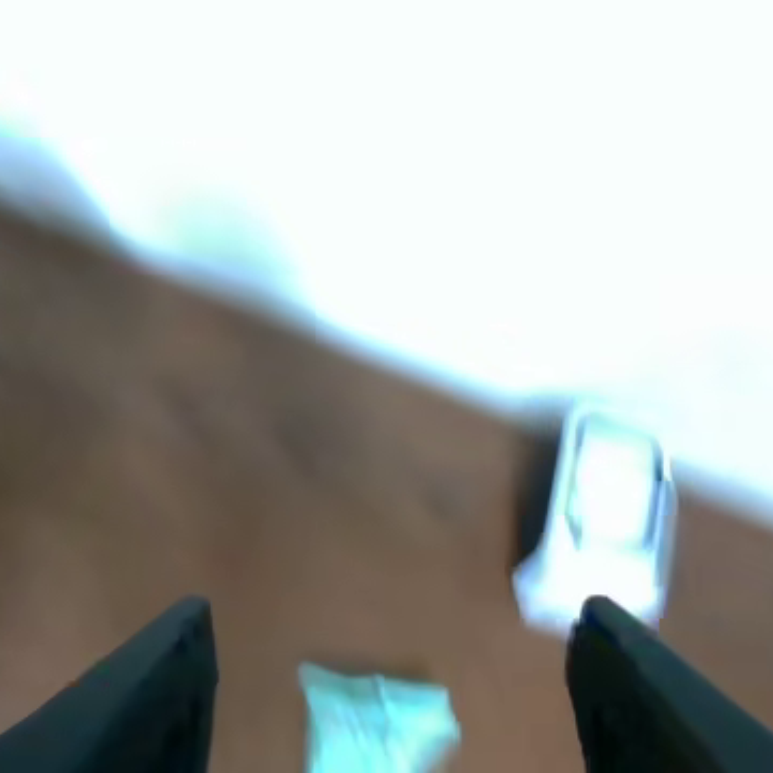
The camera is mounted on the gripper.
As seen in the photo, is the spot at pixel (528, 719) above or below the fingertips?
below
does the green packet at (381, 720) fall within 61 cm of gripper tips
yes
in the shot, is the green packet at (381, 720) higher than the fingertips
no
